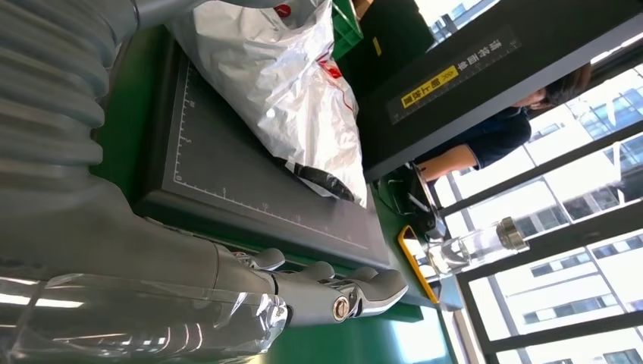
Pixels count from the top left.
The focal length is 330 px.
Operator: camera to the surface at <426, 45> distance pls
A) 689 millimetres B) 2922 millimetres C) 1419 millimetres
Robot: A) 689 millimetres
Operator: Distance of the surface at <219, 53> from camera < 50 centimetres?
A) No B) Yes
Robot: B) Yes
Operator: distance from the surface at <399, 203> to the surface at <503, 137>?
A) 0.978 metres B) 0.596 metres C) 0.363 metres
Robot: B) 0.596 metres
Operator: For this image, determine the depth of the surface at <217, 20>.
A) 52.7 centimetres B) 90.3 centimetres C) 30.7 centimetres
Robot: C) 30.7 centimetres
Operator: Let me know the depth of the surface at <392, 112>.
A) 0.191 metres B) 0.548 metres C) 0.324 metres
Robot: B) 0.548 metres
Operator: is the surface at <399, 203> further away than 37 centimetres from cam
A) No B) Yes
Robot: B) Yes
